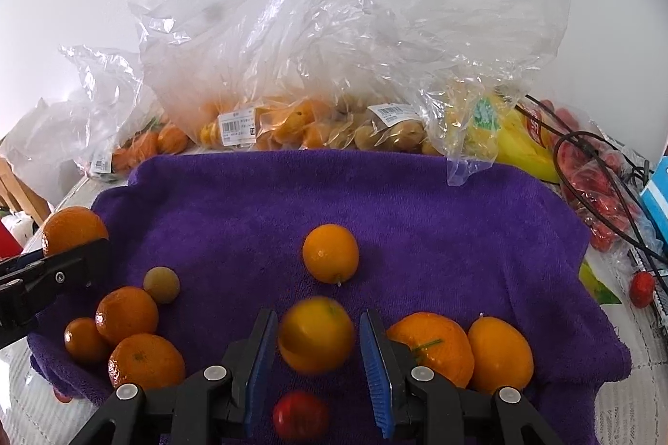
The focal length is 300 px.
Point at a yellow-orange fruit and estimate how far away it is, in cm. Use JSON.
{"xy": [315, 341], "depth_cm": 11.5}
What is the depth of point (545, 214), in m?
0.145
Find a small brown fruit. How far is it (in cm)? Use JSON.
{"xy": [161, 284], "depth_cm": 16.6}
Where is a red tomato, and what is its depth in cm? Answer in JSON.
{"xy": [301, 415], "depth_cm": 10.6}
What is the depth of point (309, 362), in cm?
11.6
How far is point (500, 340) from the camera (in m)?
0.107
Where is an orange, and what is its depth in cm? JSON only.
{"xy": [501, 355], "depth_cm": 10.2}
